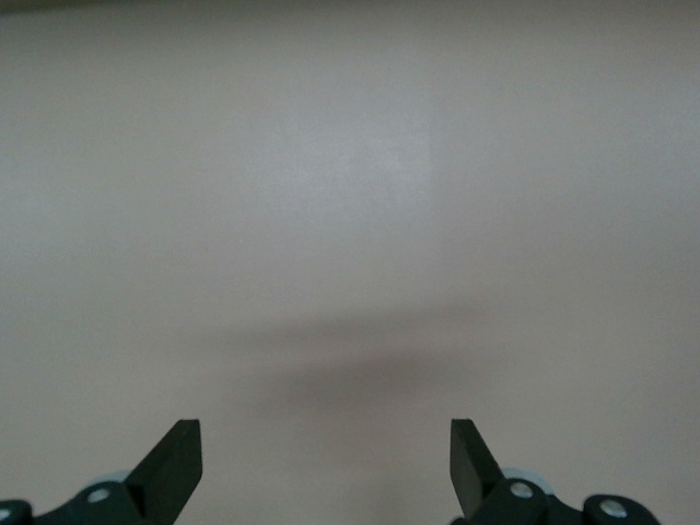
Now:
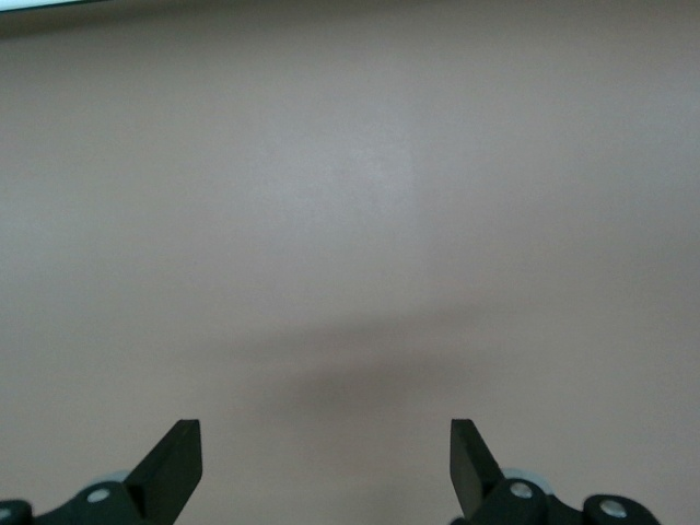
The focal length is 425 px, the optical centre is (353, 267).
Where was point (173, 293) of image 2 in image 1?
[183, 279]
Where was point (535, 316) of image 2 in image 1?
[548, 314]
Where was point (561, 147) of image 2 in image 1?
[582, 143]
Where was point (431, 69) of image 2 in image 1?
[453, 59]
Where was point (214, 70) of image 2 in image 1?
[232, 52]
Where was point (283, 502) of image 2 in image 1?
[288, 493]
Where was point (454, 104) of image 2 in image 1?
[475, 96]
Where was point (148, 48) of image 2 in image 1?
[164, 28]
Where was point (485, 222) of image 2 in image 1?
[502, 217]
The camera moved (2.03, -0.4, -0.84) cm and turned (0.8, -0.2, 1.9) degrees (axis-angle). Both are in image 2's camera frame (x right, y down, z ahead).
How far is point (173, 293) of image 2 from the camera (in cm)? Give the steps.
Same point in image 1: (183, 279)
Lens distortion: small
Corrected for the turn = (183, 279) rotated by (-0.8, 0.2, -1.9) degrees = (185, 291)
Parallax in x = 185 - 173 = 12 px
Pixels from centre = 185 - 353 = -168 px
Depth = (focal length * move right - pixels from centre * move ahead) / parallax = (425 * 2.03 - (-168) * (-0.84)) / 12 = (862.75 - 141.12) / 12 = 721.63 / 12 = 60.1 cm
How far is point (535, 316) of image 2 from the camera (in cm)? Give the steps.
Same point in image 1: (548, 314)
Lens distortion: small
Corrected for the turn = (548, 314) rotated by (-0.8, 0.2, -1.9) degrees = (552, 314)
Parallax in x = 552 - 535 = 17 px
Pixels from centre = 552 - 353 = 199 px
Depth = (focal length * move right - pixels from centre * move ahead) / parallax = (425 * 2.03 - 199 * (-0.84)) / 17 = (862.75 - (-167.16)) / 17 = 1029.91 / 17 = 60.6 cm
